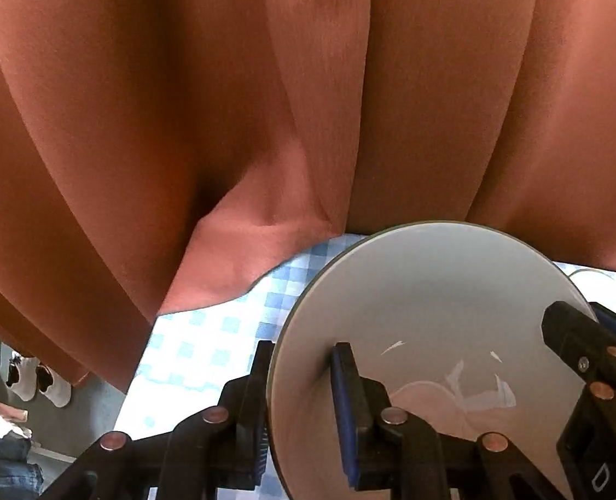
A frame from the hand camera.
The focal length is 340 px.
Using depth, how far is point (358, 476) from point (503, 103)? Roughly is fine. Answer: approximately 219 millimetres
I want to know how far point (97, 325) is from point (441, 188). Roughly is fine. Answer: approximately 480 millimetres
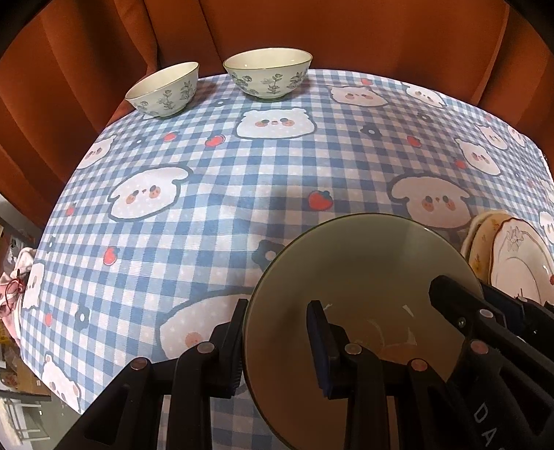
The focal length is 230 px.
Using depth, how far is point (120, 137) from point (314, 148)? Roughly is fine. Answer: approximately 336 millimetres
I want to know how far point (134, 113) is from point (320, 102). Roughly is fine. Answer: approximately 366 millimetres
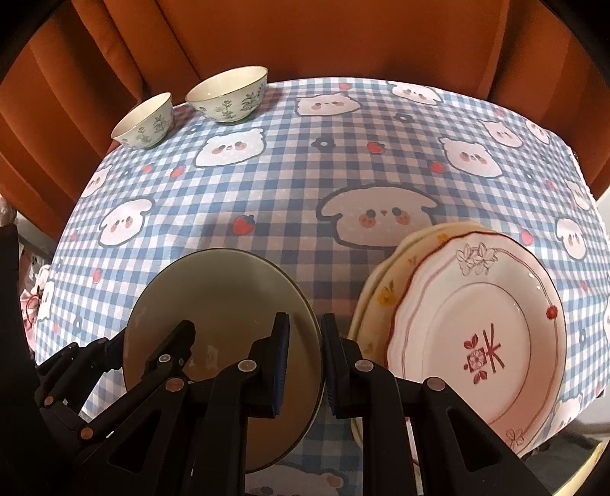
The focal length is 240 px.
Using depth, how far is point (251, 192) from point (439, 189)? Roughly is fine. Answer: approximately 210 millimetres
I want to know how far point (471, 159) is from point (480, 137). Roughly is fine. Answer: approximately 88 millimetres
